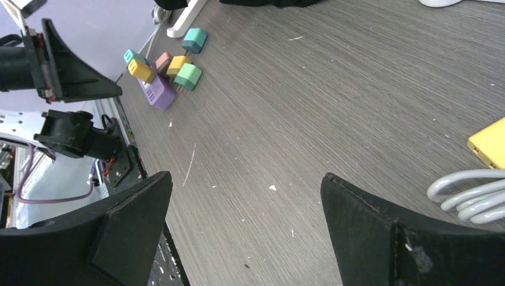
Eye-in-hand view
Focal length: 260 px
Taking the yellow plug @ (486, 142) as the fixed target, in which direction, right or left, must the purple power strip travel within the frame?
=> Right.
From the camera's point of view, does the yellow plug need to move closer or farther to get to the purple power strip?
=> Farther.
In the image, going from the yellow plug to the purple power strip, is the direction up or down?
=> Up.
